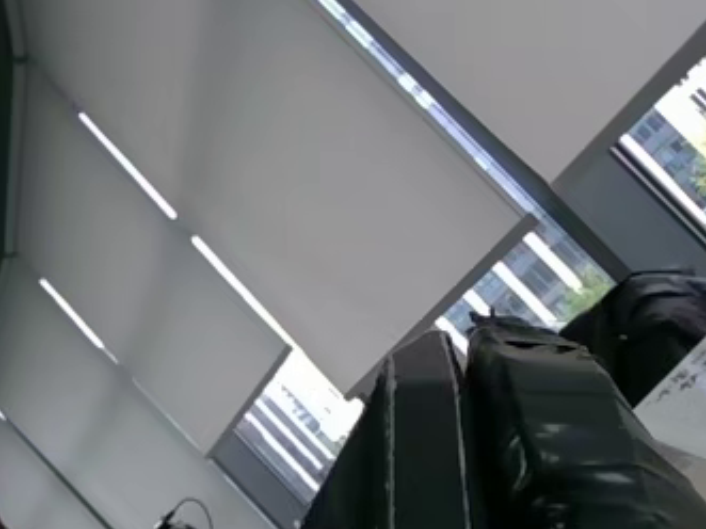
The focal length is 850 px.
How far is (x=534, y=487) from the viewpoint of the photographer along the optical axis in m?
0.062

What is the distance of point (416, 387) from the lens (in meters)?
0.075

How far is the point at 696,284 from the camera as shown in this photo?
94.1 centimetres

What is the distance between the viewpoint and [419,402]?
7.2cm

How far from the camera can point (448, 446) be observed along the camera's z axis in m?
0.067

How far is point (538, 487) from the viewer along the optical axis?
6.1cm

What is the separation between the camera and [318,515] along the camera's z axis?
68mm

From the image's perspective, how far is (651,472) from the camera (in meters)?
0.064
